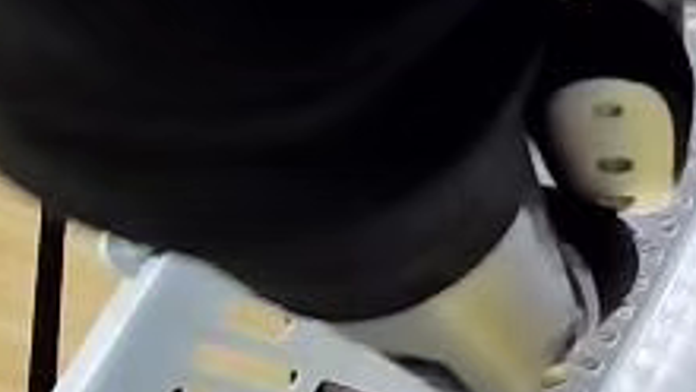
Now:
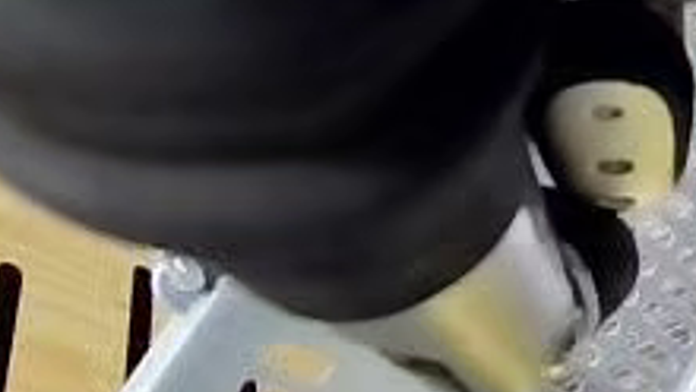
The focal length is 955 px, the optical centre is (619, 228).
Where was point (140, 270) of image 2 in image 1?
hidden
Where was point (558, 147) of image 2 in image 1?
on the gripper
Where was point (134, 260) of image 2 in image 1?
hidden
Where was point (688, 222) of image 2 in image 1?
hidden
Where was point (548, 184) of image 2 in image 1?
on the gripper
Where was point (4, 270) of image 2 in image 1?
out of view
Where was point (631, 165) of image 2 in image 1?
on the gripper
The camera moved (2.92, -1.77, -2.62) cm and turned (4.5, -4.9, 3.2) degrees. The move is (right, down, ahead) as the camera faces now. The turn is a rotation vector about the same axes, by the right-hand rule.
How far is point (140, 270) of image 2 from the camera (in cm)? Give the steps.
Same point in image 1: hidden, so can't triangulate
Estimated depth ≈ 76.8 cm
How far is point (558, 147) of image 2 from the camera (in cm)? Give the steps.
Same point in image 1: it moves with the camera, so can't triangulate
Estimated depth ≈ 9.7 cm
